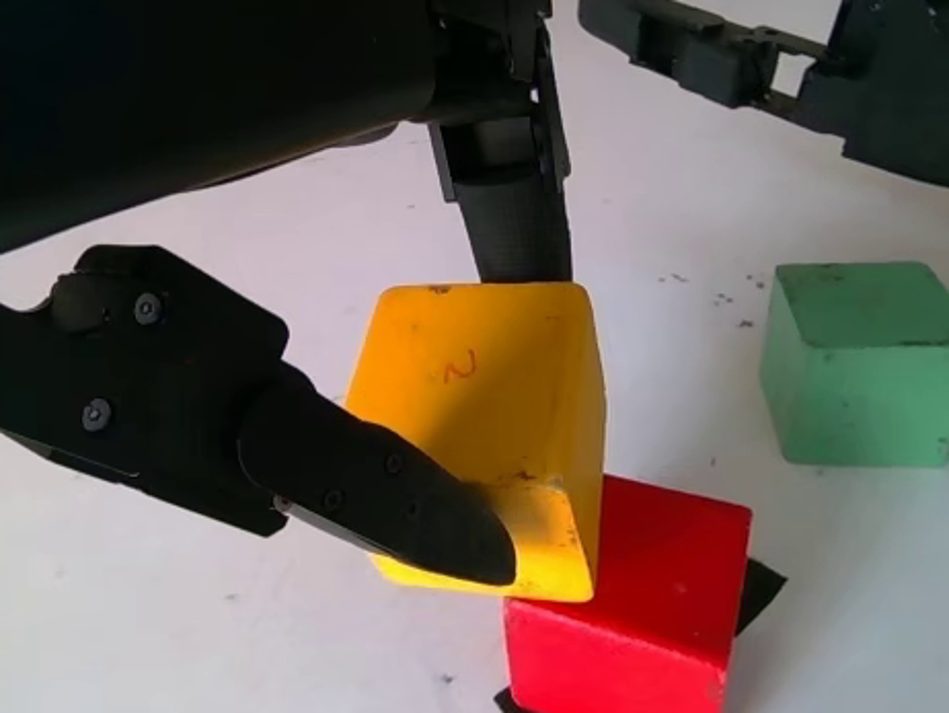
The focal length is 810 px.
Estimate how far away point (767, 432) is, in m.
0.274
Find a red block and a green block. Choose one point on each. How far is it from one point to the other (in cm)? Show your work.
Red block: at (627, 666), depth ≈ 17.8 cm
Green block: at (869, 352), depth ≈ 23.5 cm
Gap in the image plane ≈ 11.1 cm
Depth gap = 23.5 − 17.8 = 5.7 cm
Distance = √(gap in the image plane² + depth gap²) = √(11.1² + 5.7²) = 12.5 cm
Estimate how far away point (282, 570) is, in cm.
26.1
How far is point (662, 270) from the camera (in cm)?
35.7
